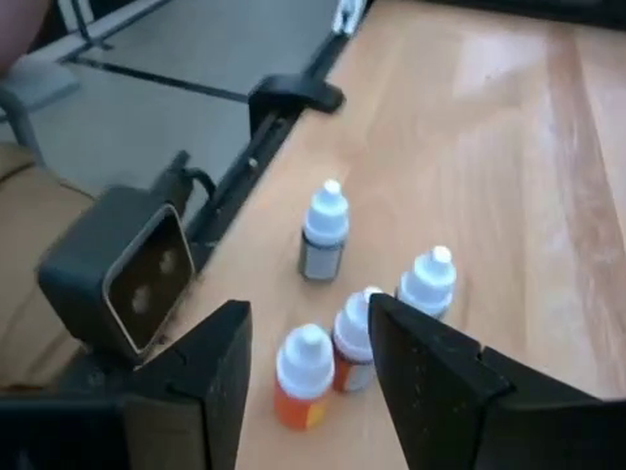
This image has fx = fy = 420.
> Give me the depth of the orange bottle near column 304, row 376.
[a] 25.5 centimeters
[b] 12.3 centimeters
b
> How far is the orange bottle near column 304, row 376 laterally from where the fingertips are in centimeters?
Left by 0.1 centimeters.
